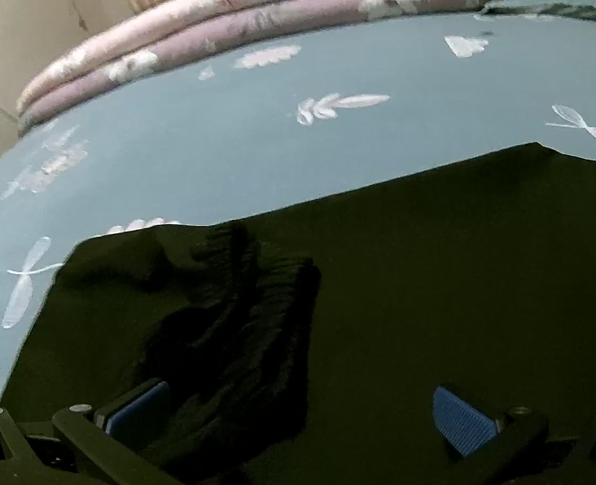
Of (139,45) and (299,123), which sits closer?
(299,123)

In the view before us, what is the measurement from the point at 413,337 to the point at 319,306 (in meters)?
0.058

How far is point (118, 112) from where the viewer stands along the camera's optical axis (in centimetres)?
82.9

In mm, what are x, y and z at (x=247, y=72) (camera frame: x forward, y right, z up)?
(722, -94, 323)

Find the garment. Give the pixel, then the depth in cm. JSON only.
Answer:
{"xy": [509, 297], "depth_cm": 19.2}

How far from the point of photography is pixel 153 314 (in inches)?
10.24

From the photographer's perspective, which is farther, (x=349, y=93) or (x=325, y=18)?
(x=325, y=18)

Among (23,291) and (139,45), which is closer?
(23,291)

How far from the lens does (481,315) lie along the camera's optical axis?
189 mm

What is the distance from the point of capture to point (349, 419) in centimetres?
16.9

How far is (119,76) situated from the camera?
110.6 centimetres

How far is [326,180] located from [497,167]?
0.460 feet

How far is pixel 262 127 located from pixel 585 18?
817 mm

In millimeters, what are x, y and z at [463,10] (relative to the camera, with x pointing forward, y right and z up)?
(825, 396, 580)

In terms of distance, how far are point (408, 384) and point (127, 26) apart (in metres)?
1.321

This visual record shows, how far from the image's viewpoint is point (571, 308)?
172 mm

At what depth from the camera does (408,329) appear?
198mm

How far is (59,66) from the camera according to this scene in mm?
1188
